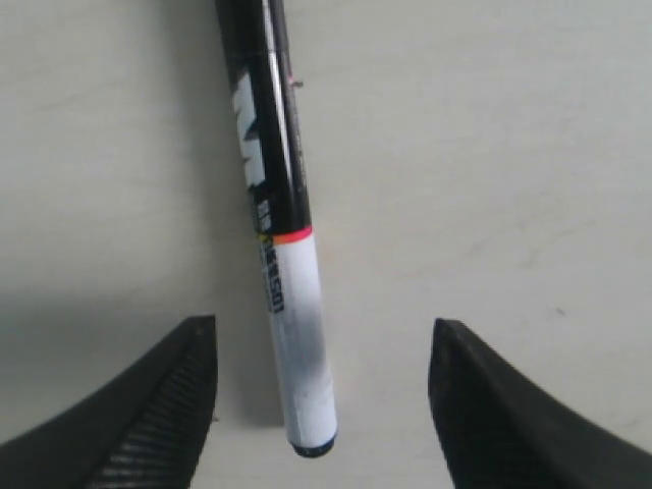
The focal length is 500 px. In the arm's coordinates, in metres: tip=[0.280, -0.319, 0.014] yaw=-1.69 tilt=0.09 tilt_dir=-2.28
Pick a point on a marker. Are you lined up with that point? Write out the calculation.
Marker: pixel (255, 33)
Where the gripper would land: (326, 321)
Gap right in the picture ≈ -0.016 m
Gap up in the picture ≈ 0.072 m
Picture right, in the arm's axes = (cos(yaw), sin(yaw)) = (cos(-1.69), sin(-1.69)) = (-0.119, -0.993)
Picture up, in the arm's axes = (-sin(yaw), cos(yaw)) = (0.993, -0.119)
Move = gap right * picture right + gap up * picture up = -0.016 * (-0.119, -0.993) + 0.072 * (0.993, -0.119) = (0.073, 0.007) m
Target = tip + move = (0.280, -0.319) + (0.073, 0.007) = (0.353, -0.312) m
Length of the move = sqrt(0.073^2 + 0.007^2) = 0.073 m
Lined up (within 0.02 m)? 0.073 >= 0.02, so no
